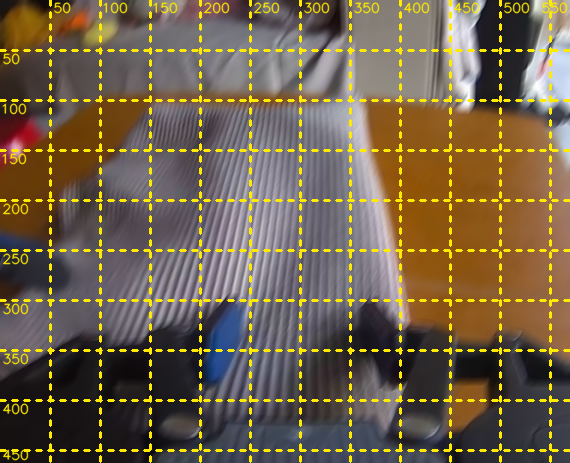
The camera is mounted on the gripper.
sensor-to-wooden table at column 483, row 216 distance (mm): 255
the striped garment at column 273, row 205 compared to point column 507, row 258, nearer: striped garment at column 273, row 205
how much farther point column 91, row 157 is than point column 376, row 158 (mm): 56
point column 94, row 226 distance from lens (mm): 192
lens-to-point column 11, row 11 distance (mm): 1467
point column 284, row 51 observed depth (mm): 1010
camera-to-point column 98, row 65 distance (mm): 1241
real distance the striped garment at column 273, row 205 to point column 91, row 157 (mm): 281
